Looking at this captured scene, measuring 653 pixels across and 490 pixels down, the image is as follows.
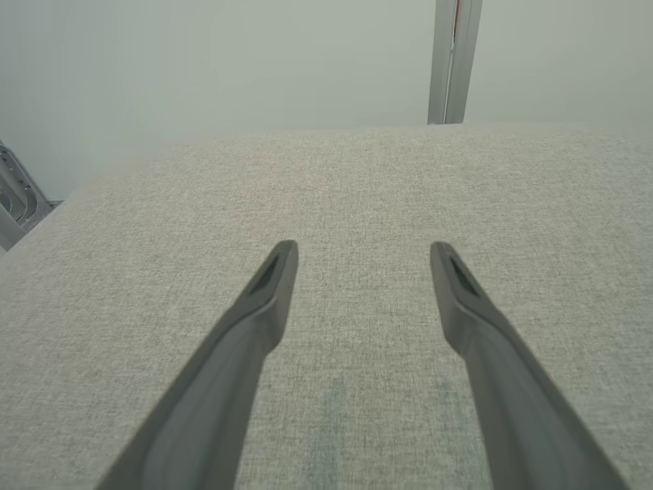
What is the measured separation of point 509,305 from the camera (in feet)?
0.54

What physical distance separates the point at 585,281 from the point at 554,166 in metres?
0.13

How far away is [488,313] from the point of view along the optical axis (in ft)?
0.24

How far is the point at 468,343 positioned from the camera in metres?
0.07

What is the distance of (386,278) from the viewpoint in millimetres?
189

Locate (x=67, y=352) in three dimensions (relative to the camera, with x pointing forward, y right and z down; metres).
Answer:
(0.185, -0.137, 0.057)

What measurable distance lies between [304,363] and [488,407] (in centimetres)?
10.7

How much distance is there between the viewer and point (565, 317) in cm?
15.6

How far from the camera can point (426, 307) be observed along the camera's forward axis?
17.1 centimetres

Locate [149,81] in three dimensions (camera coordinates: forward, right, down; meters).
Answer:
(0.665, -0.349, -0.324)

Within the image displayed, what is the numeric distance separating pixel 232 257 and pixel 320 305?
7.2cm

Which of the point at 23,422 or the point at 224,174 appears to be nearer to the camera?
the point at 23,422

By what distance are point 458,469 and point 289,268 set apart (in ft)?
0.33

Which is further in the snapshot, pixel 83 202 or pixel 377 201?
pixel 83 202

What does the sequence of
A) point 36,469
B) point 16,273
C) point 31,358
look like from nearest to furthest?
point 36,469, point 31,358, point 16,273

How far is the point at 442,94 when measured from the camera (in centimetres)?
61.2

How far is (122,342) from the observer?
18.4cm

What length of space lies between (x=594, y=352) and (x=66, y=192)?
1.08 metres

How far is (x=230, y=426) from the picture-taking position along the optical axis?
6.8 cm

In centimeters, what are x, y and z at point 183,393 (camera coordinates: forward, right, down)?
(6.4, -2.6, 2.7)

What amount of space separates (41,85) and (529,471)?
963 millimetres

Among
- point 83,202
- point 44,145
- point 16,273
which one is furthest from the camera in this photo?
point 44,145

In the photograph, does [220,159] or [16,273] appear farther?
[220,159]
